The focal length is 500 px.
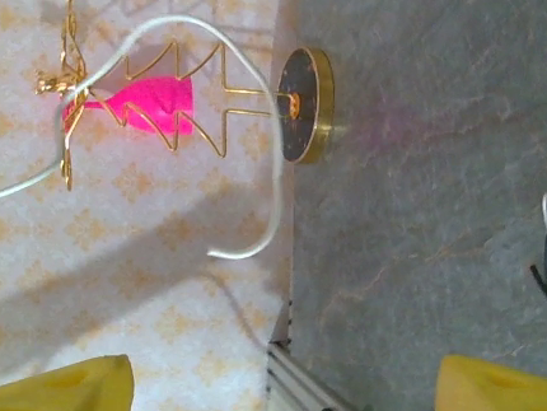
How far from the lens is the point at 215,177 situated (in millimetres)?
772

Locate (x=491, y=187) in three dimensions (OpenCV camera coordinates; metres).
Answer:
(0.160, -0.013, 0.359)

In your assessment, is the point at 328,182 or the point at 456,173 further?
the point at 328,182

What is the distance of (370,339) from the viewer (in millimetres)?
518

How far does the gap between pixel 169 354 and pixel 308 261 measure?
27.0 cm

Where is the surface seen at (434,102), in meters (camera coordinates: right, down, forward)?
(0.138, -0.089, 0.421)

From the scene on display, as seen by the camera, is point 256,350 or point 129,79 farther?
point 256,350

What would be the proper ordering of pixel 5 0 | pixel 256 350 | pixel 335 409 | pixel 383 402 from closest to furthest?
pixel 383 402, pixel 335 409, pixel 5 0, pixel 256 350

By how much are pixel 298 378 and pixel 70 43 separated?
22.18 inches

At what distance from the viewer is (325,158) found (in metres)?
0.624

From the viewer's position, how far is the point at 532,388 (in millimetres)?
76

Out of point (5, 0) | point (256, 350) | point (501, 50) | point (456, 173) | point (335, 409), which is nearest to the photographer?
point (501, 50)

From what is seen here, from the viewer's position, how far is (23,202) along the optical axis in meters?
0.682

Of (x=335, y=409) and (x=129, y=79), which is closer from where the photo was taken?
(x=335, y=409)

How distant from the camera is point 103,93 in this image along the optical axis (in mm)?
704

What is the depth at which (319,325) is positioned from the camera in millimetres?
634

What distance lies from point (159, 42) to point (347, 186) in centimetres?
37.3

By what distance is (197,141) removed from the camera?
0.759m

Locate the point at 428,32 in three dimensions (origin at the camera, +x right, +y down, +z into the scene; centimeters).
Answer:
(13.6, -15.2, 42.9)

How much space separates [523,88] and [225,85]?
50.9 cm

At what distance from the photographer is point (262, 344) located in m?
0.812

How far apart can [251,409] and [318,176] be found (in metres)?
0.417

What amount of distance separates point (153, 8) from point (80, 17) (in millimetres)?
103
